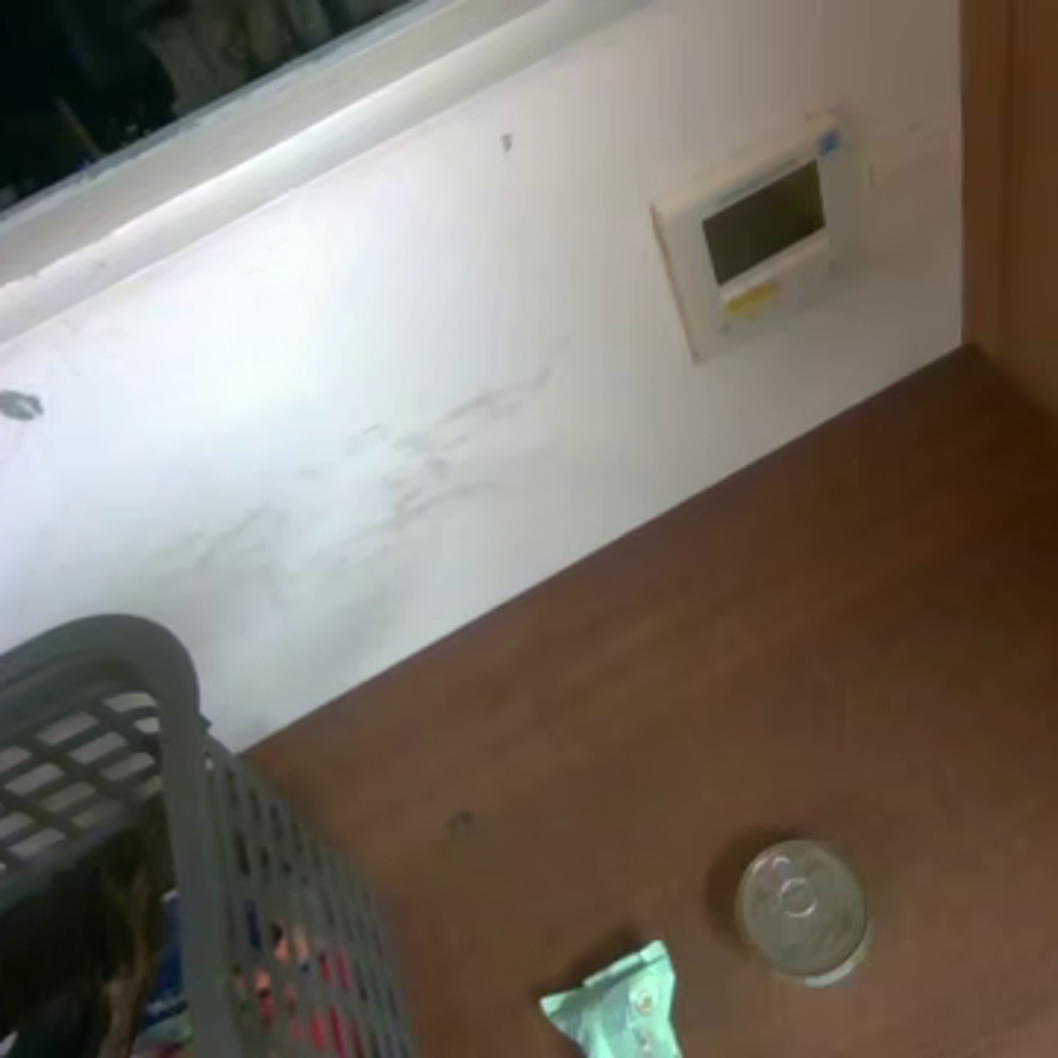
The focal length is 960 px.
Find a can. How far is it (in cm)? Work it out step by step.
Location: (803, 924)
Edges: (753, 859), (857, 963)
Size in pixels = √((857 − 753)² + (963 − 859)²) = 147 px
True size ≈ 7.8 cm
Distance from the camera = focal length × true size / size in pixels = 960 × 7.8 / 147 = 50.9 cm
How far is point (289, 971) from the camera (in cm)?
39.6
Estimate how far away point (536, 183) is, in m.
0.502
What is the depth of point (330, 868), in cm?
52.9
